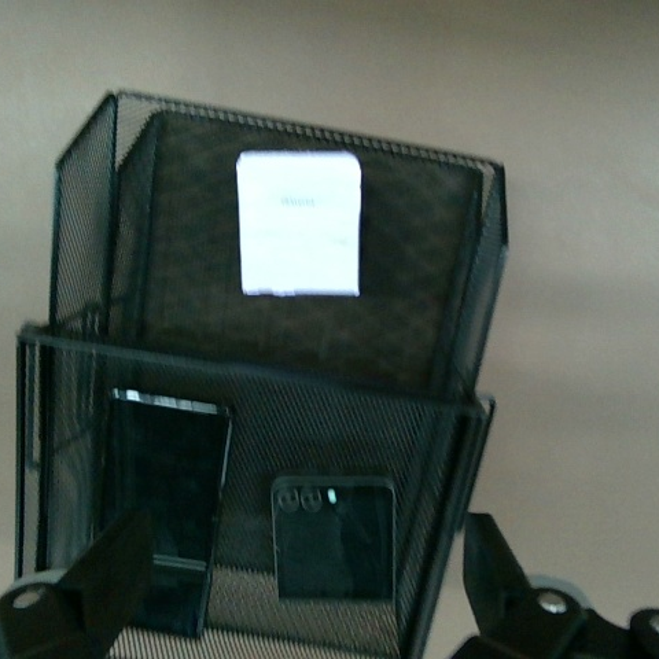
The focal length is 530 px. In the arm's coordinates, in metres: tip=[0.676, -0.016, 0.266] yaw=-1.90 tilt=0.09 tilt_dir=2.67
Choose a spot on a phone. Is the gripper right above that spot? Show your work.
Phone: at (334, 521)
Where the gripper would land: (335, 338)
Offset right in the image ≈ -0.003 m
Offset up in the image ≈ -0.142 m
Image right, in the arm's axes = (cos(yaw), sin(yaw)) = (cos(-1.90), sin(-1.90)) = (-0.323, -0.946)
Image up, in the arm's axes = (-sin(yaw), cos(yaw)) = (0.946, -0.323)
Move = offset right × image right + offset up × image up = -0.003 × (-0.323, -0.946) + (-0.142) × (0.946, -0.323) = (-0.133, 0.049) m
Target = tip + move = (0.676, -0.016) + (-0.133, 0.049) = (0.543, 0.033) m
Distance to move = √((-0.133)² + 0.049²) = 0.142 m
Lined up (within 0.02 m)? 0.142 ≥ 0.02, so no
